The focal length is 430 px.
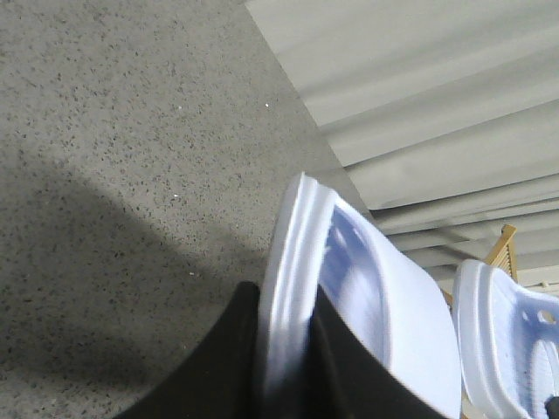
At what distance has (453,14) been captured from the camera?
0.574 meters

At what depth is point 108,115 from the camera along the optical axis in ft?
0.948

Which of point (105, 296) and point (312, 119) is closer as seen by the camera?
point (105, 296)

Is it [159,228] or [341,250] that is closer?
[341,250]

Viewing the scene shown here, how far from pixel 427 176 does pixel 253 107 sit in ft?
1.497

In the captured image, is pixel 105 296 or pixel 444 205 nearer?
pixel 105 296

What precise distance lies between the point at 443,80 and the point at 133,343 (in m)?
0.535

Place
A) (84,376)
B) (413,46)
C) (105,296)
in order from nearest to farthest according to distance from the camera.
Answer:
(84,376), (105,296), (413,46)

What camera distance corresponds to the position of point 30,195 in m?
0.226

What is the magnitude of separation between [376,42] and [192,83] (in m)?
0.326

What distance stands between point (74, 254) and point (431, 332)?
0.631ft

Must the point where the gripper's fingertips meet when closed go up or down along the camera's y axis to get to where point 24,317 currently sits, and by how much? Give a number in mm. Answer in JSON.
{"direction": "down", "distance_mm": 28}

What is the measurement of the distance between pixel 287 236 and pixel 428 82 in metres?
0.588

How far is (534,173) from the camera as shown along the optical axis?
83.5cm

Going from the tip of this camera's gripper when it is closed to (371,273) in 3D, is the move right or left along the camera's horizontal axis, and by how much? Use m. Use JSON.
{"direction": "right", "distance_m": 0.030}

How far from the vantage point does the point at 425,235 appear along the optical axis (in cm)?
112.1

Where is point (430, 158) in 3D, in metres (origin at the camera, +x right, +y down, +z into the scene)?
(0.280, -0.063, 0.805)

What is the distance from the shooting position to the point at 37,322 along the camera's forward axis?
0.216 meters

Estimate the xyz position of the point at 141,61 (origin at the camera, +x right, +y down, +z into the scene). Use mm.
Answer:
(-106, -100, 332)

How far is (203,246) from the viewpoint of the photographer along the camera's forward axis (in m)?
0.356

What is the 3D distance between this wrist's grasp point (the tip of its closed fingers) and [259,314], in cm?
2.8

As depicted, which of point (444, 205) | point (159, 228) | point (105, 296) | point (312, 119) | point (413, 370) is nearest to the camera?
point (413, 370)

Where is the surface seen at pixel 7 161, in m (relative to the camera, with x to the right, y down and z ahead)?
(-0.137, -0.016, 0.219)

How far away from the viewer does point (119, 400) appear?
0.821 feet

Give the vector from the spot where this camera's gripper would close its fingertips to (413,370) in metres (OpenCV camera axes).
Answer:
(0.040, 0.020, 0.012)

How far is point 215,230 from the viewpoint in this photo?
37.7 cm

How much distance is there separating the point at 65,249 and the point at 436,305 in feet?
0.632
